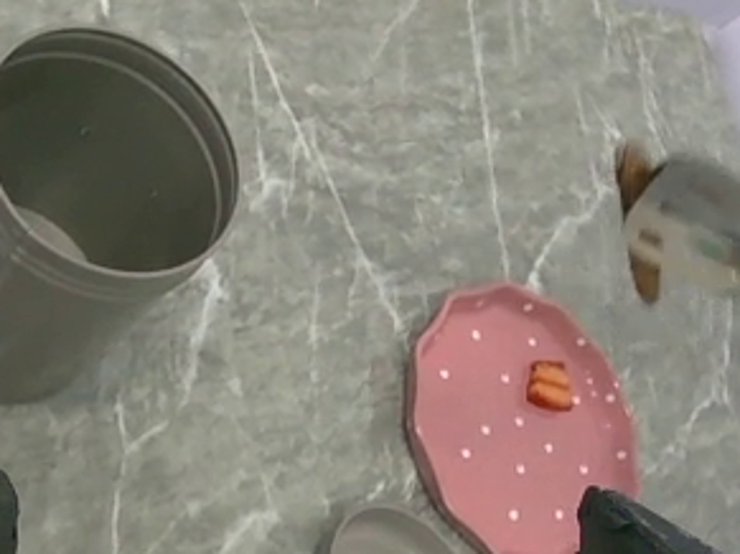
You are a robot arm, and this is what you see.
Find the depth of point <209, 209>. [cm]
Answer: 41.4
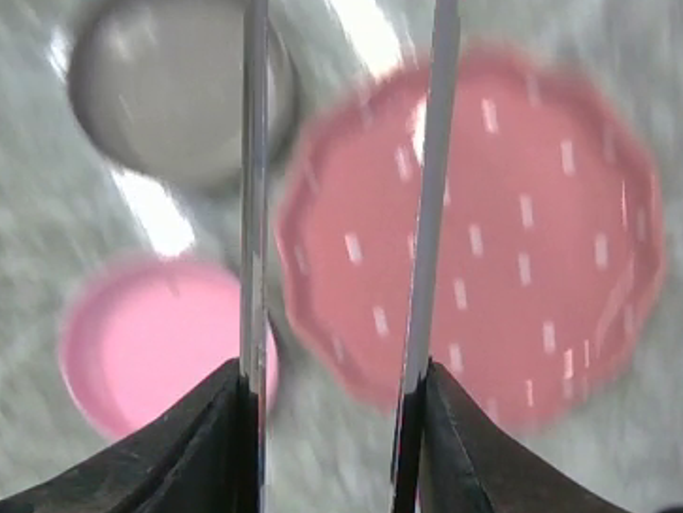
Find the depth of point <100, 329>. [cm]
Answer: 40.3
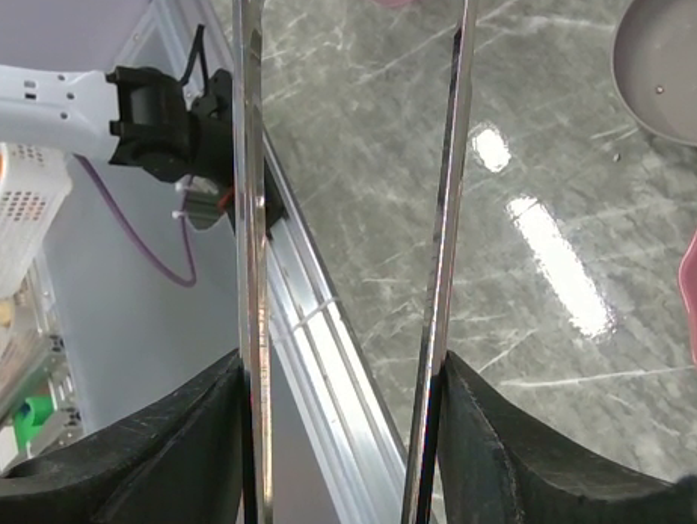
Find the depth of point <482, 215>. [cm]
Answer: 45.0
